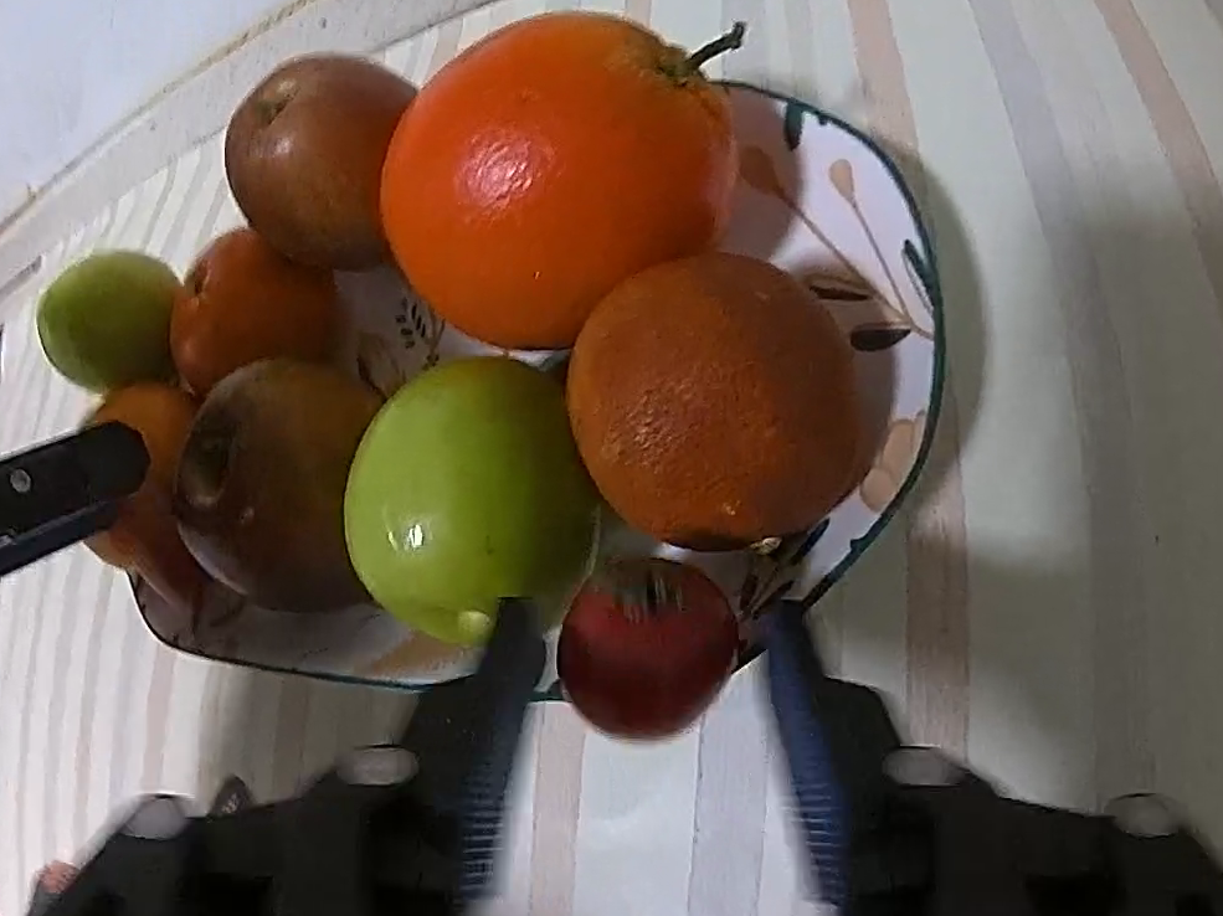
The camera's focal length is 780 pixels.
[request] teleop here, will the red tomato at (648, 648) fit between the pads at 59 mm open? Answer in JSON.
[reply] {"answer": true}
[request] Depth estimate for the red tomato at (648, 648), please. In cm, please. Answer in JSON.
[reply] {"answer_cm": 11.4}
